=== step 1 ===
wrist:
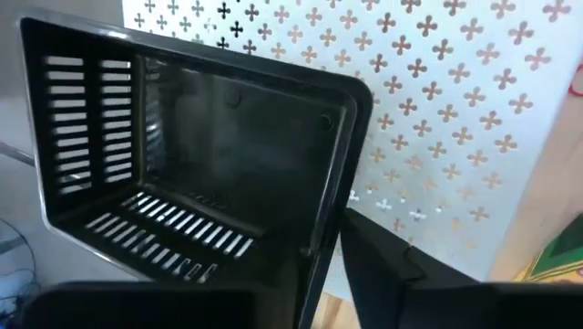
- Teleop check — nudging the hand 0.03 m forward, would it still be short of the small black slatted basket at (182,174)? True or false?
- True
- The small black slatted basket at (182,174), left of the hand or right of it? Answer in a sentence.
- The side of the gripper that the small black slatted basket at (182,174) is on is the left.
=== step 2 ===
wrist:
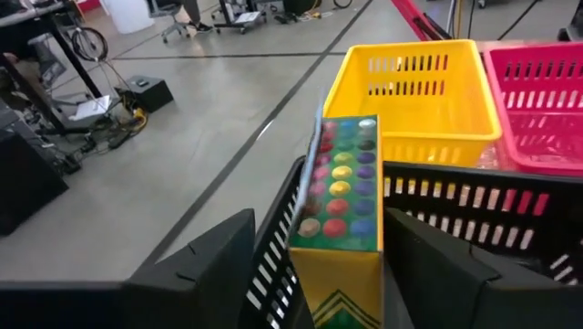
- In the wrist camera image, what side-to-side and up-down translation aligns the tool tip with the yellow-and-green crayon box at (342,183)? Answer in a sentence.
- The lateral and vertical move bringing the gripper in line with the yellow-and-green crayon box at (342,183) is 0.008 m to the right and 0.011 m up.
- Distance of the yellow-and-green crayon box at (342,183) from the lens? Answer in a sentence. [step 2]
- The yellow-and-green crayon box at (342,183) sits 0.112 m from the camera.
